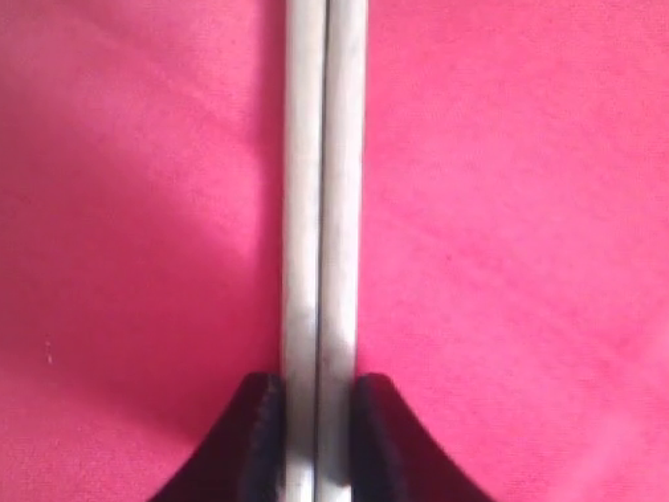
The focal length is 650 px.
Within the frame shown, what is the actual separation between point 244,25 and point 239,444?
0.222 feet

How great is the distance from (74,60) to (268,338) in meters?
0.058

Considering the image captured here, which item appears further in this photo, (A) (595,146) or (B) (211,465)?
(A) (595,146)

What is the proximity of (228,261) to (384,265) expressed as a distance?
0.028 m

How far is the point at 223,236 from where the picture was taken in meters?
0.116

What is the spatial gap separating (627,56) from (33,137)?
104mm

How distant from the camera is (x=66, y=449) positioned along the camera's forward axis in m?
0.119

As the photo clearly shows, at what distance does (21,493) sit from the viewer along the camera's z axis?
0.393 feet

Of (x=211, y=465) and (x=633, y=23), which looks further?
(x=633, y=23)

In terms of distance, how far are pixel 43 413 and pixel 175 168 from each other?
51mm

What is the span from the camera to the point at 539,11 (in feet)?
0.378

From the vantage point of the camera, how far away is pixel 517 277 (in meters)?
0.123

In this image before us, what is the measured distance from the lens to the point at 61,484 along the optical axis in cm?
12.0

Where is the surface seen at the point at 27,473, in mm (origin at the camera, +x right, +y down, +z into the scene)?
(-56, 41, 119)

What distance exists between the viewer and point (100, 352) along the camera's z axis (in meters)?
0.116

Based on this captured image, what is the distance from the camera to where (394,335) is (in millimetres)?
123

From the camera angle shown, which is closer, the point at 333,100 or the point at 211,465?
the point at 211,465

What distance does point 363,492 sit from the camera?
3.93 inches

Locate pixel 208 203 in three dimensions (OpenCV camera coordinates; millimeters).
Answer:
(-22, -8, 114)

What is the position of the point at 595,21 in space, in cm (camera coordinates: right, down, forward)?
(4.6, -4.0, 11.7)
